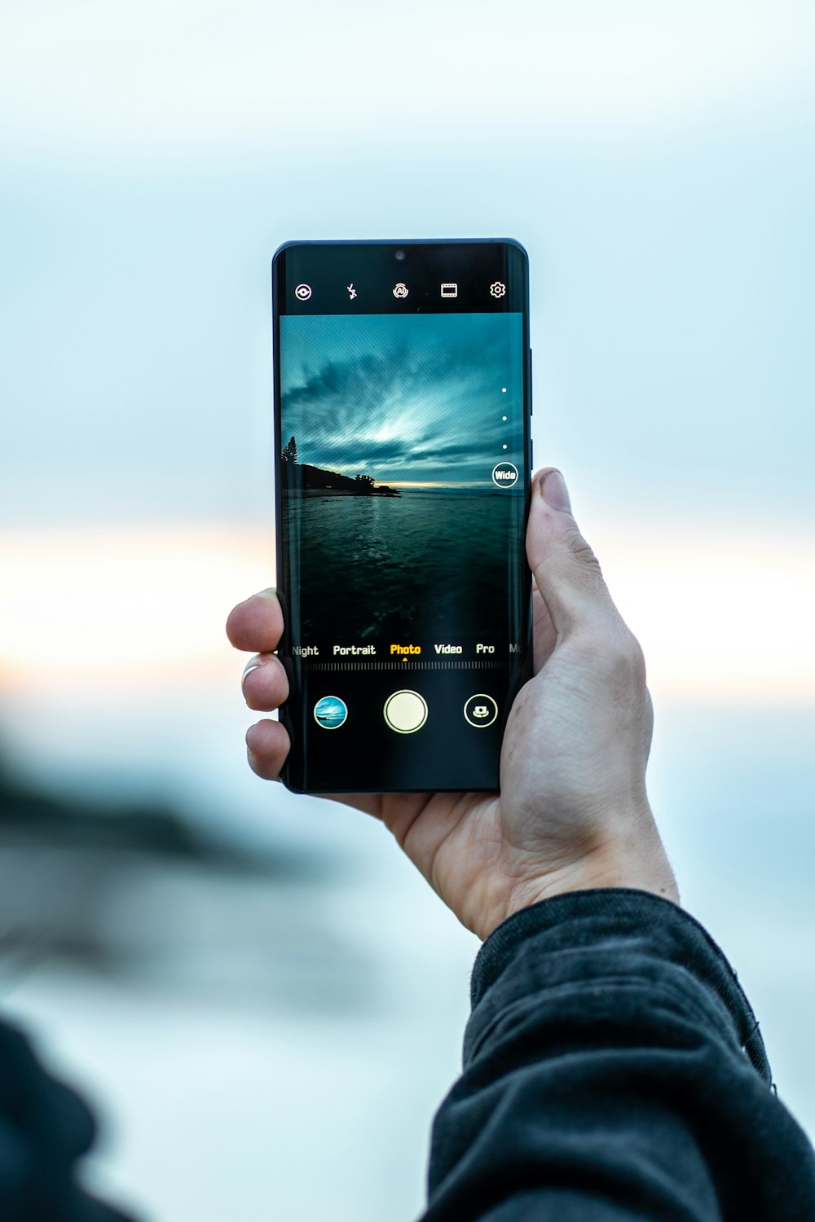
camera range to the smartphone at 400,510 (inches):
13.7
the smartphone at 400,510 longest dimension (inches):
6.2
the smartphone at 400,510 width, estimated (inches):
2.8
